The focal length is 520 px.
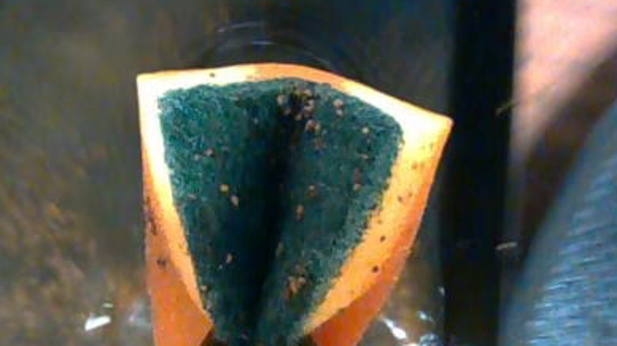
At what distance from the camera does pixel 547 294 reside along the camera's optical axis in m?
0.177

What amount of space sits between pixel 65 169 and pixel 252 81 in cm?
10.4

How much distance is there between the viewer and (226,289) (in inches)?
3.19

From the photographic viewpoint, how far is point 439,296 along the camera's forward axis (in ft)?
0.571

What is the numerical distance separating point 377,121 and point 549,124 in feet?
0.394

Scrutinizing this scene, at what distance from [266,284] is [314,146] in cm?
2.4

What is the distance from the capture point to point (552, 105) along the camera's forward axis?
7.35 inches

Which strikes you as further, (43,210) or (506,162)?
(43,210)

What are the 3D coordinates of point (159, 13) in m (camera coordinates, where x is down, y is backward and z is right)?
(-0.055, -0.173, -0.051)

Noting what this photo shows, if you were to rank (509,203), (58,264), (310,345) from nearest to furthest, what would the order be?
(310,345)
(509,203)
(58,264)

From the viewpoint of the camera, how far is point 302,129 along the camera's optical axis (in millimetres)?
89

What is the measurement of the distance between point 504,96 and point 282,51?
7.2 cm

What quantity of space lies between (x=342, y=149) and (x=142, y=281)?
10.9cm

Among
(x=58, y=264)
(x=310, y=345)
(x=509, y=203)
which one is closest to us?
(x=310, y=345)

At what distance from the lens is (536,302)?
0.577 feet

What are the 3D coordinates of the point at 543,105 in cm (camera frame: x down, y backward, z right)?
(-2.3, -18.6, 8.0)

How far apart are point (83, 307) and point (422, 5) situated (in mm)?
153

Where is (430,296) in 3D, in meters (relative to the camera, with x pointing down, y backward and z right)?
(0.040, -0.175, 0.039)

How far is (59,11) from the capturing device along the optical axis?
0.170 m

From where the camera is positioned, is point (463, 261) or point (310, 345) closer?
point (310, 345)

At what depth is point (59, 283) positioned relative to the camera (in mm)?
166

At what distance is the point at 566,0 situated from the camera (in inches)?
7.44

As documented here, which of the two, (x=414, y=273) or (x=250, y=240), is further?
(x=414, y=273)
